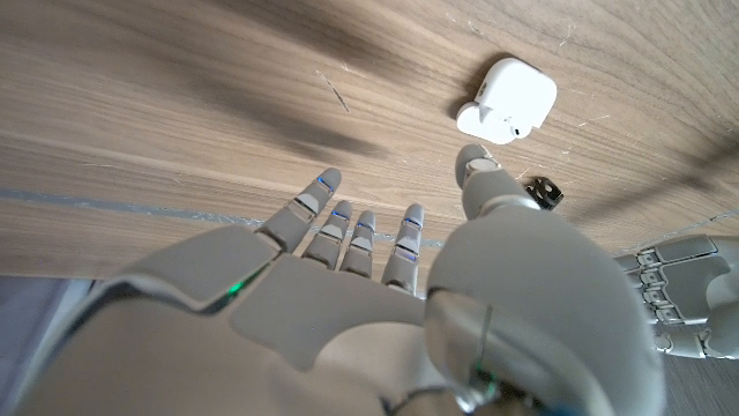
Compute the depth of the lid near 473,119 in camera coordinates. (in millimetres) 193 millimetres.
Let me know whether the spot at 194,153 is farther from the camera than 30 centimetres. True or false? False.
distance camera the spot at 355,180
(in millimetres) 268 millimetres.
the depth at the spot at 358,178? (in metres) 0.266 metres.
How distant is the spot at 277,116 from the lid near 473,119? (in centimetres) 14.9 centimetres.
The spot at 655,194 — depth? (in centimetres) 34.9 centimetres.
